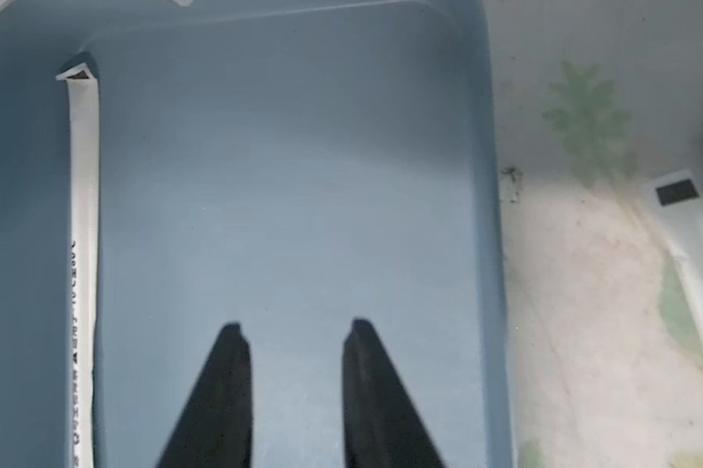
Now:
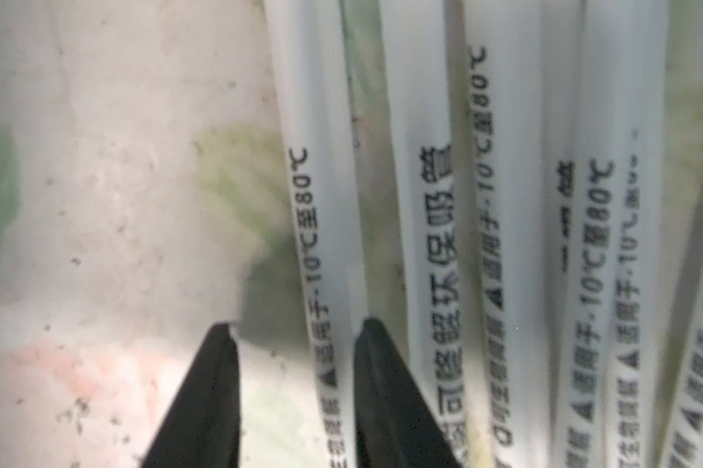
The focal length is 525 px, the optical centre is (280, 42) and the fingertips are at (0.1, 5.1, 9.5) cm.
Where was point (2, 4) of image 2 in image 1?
[531, 361]
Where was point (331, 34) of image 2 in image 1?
out of view
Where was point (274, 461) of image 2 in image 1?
out of view
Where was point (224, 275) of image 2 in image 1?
out of view
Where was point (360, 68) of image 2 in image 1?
out of view
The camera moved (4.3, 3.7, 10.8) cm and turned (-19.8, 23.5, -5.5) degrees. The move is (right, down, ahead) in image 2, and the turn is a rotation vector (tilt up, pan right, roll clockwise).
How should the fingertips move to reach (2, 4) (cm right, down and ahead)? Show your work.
Same point in image 1: (531, 361)
Lens distortion: small
Without the rotation = (531, 361) rotated by (19.8, -23.5, 5.5) degrees = (265, 140)
Disparity in x = 265 - 2 = 263 px
Pixels from centre = 265 - 280 = -15 px
Depth = (focal length · move right - pixels from centre · move ahead) / disparity = (525 · 4.3 - (-15) · 10.8) / 263 = (2257.5 - (-162)) / 263 = 2419.5 / 263 = 9.2 cm
Right of the camera = (x - centre x) · depth / focal length = (2 - 280) · 9.2 / 525 = -4.9 cm
Down from the camera = (y - centre y) · depth / focal length = (4 - 42) · 9.2 / 525 = -0.7 cm
From the fingertips = (right, down, depth) - fingertips = (-4.9, -0.7, 9.2) - (0.1, 5.1, 9.5) = (-5.0, -5.8, -0.3) cm
Is that point where the fingertips would close? no
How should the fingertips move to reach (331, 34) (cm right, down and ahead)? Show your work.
Same point in image 1: out of view, so can't triangulate
Depth by eye ≈ 8.9 cm
Right of the camera = (x - centre x) · depth / focal length = (331 - 280) · 8.9 / 525 = 0.9 cm
Down from the camera = (y - centre y) · depth / focal length = (34 - 42) · 8.9 / 525 = -0.1 cm
From the fingertips = (right, down, depth) - fingertips = (0.9, -0.1, 8.9) - (0.1, 5.1, 9.5) = (0.8, -5.2, -0.6) cm
Is that point where the fingertips would close? no
